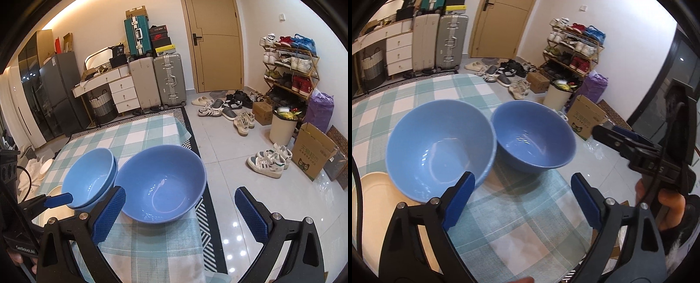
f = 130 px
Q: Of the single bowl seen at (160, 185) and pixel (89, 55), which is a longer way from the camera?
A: Pixel (89, 55).
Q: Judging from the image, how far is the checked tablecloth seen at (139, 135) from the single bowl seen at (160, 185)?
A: ~0.33m.
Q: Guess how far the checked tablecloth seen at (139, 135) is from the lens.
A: ~0.59m.
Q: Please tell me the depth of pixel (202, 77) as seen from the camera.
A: ~2.38m.
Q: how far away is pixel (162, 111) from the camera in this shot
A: ~2.13m.
